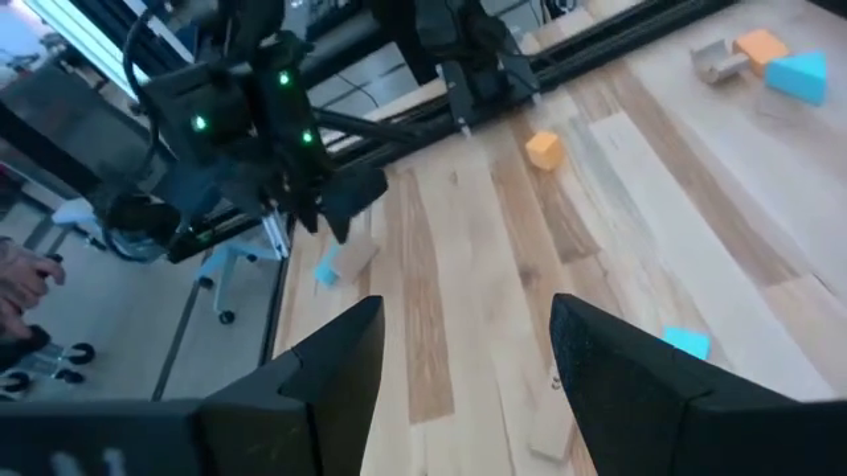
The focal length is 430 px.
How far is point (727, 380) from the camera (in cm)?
6.2
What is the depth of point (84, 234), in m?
3.450
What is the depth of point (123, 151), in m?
1.920
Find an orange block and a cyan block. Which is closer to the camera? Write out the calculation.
Orange block: pixel (760, 45), depth ≈ 45.5 cm
Cyan block: pixel (796, 73), depth ≈ 40.7 cm
Comparison: 40.7 < 45.5
Closer: cyan block
